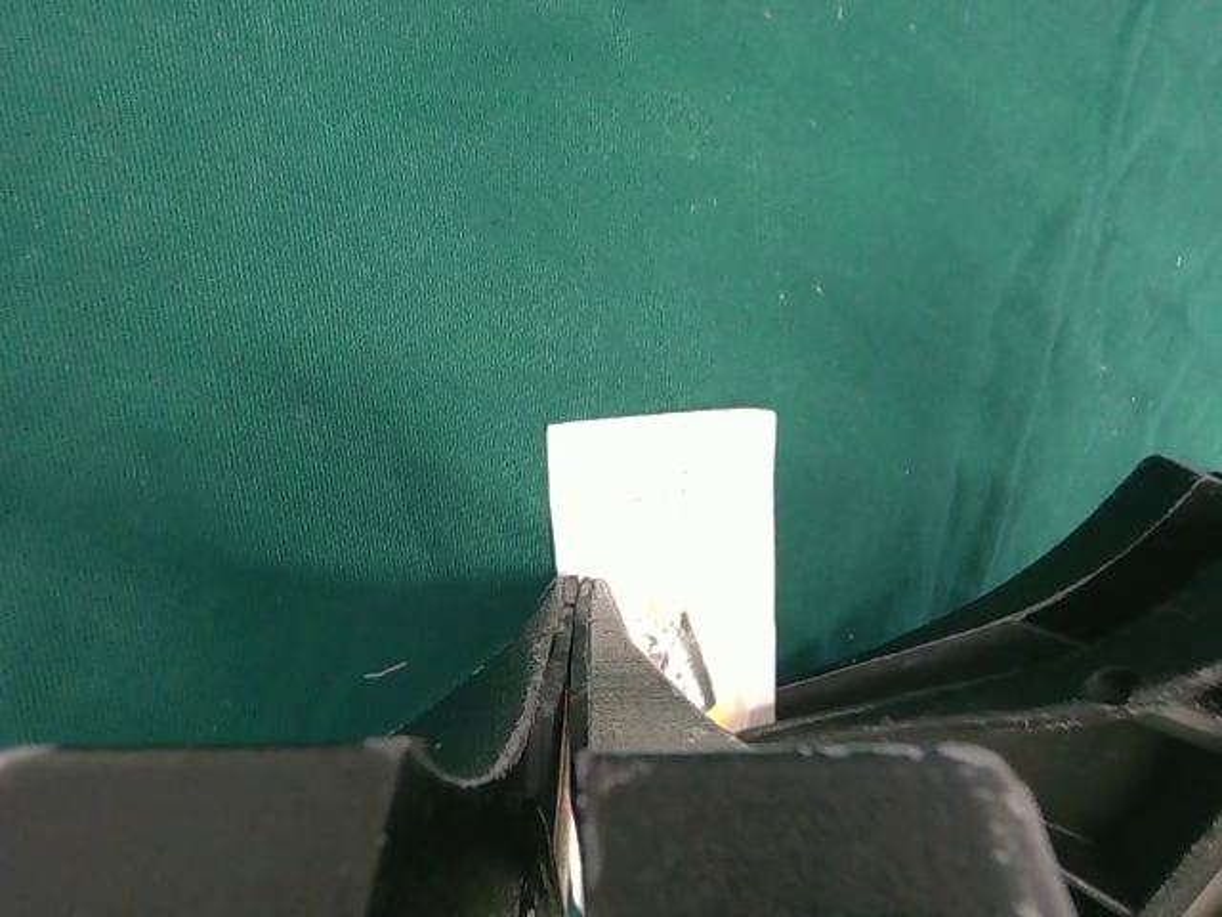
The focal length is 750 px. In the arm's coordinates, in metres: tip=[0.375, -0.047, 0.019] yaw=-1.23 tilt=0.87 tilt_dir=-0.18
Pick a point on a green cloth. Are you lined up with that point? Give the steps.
Green cloth: pixel (329, 247)
Going straight down, the gripper lands at: (569, 581)
Error right in the image: about -0.046 m
Error up in the image: about 0.063 m
Image right, in the arm's axes = (cos(yaw), sin(yaw)) = (cos(-1.23), sin(-1.23)) = (0.334, -0.942)
Image up, in the arm's axes = (-sin(yaw), cos(yaw)) = (0.942, 0.334)
Move = error right * image right + error up * image up = -0.046 * (0.334, -0.942) + 0.063 * (0.942, 0.334) = (0.044, 0.064) m
New position = tip + move = (0.375, -0.047) + (0.044, 0.064) = (0.419, 0.017) m
Length of the move = sqrt(0.044^2 + 0.064^2) = 0.078 m
Lined up (within 0.02 m)? 0.078 >= 0.02, so no
